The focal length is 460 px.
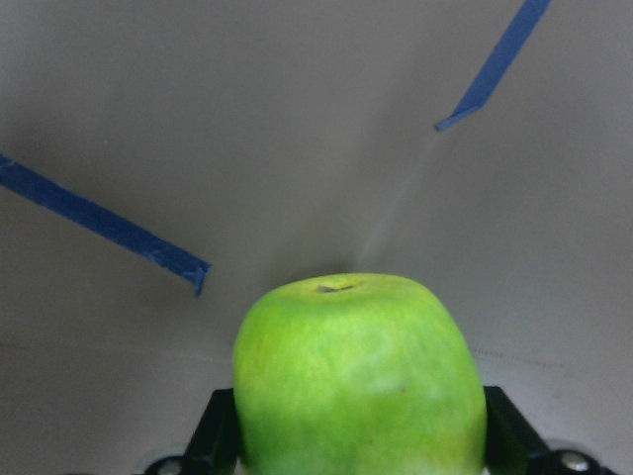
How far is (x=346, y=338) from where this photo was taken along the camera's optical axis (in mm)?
136

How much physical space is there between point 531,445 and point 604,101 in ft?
0.518

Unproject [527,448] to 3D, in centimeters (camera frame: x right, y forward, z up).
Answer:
(5.1, 11.2, -5.1)

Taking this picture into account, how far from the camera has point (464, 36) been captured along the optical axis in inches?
7.18

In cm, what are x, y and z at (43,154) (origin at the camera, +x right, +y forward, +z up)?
(-9.9, 16.5, 3.0)

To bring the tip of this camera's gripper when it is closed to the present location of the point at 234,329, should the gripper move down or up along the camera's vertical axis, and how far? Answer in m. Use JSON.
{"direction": "up", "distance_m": 0.020}

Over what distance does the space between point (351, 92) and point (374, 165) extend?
0.030m

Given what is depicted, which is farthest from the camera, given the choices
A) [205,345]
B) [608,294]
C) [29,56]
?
[608,294]

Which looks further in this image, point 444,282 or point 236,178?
point 444,282

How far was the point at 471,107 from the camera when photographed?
0.620 ft

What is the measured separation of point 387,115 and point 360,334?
0.092 m

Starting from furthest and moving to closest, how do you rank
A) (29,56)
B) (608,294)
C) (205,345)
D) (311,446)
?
(608,294)
(205,345)
(29,56)
(311,446)

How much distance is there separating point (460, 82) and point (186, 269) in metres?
0.133

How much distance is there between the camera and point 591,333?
0.223 m

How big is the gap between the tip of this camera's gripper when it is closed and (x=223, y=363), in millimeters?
62

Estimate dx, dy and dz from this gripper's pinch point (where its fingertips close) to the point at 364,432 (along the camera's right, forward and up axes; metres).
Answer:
(0.000, -0.036, 0.005)

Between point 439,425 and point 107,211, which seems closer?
point 439,425

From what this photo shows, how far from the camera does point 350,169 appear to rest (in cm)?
18.5

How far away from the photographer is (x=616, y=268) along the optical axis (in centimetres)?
21.7

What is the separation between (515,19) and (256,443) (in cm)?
18.5

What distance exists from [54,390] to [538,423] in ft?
0.726

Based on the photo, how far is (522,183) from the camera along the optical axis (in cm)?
20.0

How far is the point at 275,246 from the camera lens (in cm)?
18.6

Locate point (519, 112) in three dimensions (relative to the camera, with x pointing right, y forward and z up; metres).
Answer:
(0.084, 0.193, 0.053)

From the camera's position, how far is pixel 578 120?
0.198m

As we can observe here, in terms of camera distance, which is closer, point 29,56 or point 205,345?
point 29,56

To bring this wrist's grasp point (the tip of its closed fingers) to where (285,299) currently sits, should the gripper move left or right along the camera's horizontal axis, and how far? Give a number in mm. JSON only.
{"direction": "left", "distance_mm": 24}
